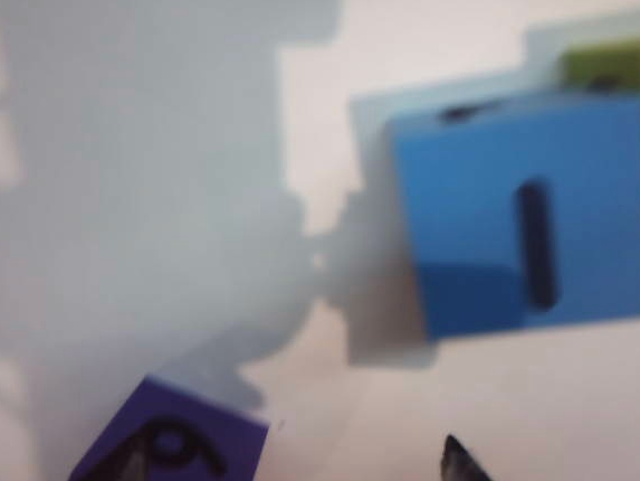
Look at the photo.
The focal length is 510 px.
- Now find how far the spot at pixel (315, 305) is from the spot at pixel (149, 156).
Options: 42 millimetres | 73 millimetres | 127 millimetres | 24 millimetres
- 73 millimetres
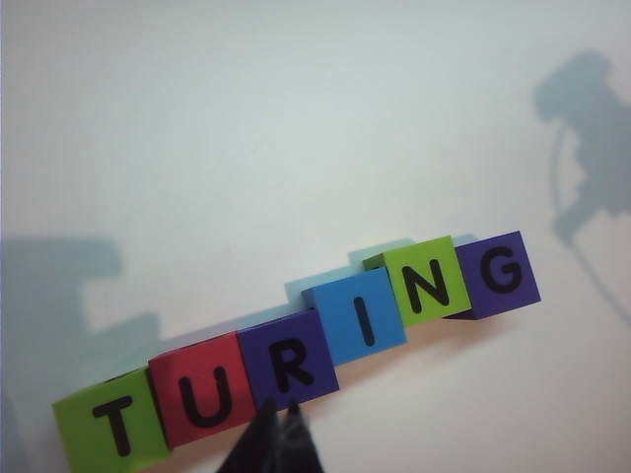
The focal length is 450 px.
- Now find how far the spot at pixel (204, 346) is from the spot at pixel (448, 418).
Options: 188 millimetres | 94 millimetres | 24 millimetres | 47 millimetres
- 188 millimetres
